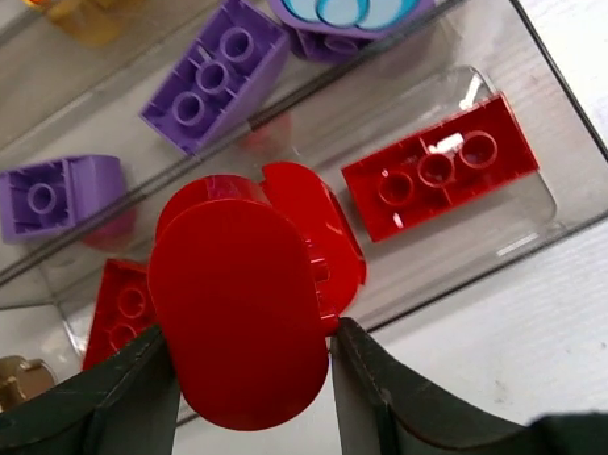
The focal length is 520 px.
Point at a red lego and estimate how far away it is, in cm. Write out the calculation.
Position in the image: (454, 162)
Endpoints: (358, 207), (520, 131)
Size in pixels = √((520 − 358)² + (207 − 131)²) = 179 px
Real size ≈ 6.2 cm
Distance from the camera = focal length × real size ÷ size in pixels = 520 × 6.2 ÷ 179 = 18.0 cm
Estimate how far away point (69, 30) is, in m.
0.207
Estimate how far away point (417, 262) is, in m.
0.211
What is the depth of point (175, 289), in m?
0.121
